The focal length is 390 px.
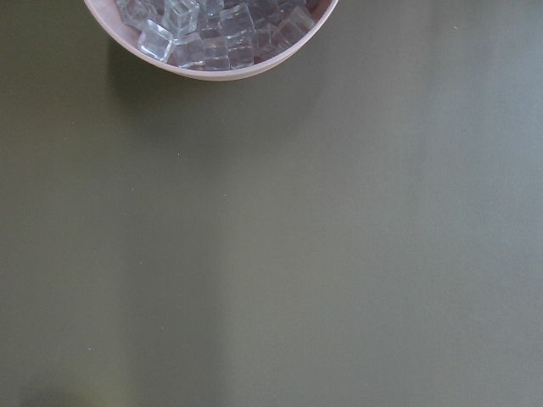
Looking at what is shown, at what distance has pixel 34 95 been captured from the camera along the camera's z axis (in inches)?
14.24

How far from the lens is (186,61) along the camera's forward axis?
12.49 inches

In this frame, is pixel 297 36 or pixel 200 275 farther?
pixel 200 275

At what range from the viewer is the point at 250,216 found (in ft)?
1.21

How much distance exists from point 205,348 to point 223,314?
0.121 feet

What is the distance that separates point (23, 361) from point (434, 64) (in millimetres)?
476

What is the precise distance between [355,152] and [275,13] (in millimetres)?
140

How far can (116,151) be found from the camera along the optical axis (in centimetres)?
36.4

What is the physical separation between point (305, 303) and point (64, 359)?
0.23 meters

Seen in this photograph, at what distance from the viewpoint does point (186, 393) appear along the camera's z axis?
36.9cm

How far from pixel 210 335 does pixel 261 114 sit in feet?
0.70

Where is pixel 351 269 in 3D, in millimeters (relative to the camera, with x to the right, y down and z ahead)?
(75, 63, 371)

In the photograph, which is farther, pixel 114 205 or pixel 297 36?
pixel 114 205

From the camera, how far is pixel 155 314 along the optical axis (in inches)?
14.47

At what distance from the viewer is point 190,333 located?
368 mm

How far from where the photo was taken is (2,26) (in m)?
0.36

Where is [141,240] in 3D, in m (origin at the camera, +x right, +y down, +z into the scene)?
(-0.123, 0.036, 0.366)

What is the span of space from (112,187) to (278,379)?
0.24m

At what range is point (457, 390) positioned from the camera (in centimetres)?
37.5

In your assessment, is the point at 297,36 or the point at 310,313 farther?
the point at 310,313

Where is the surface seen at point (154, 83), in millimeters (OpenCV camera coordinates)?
(-109, -110, 364)
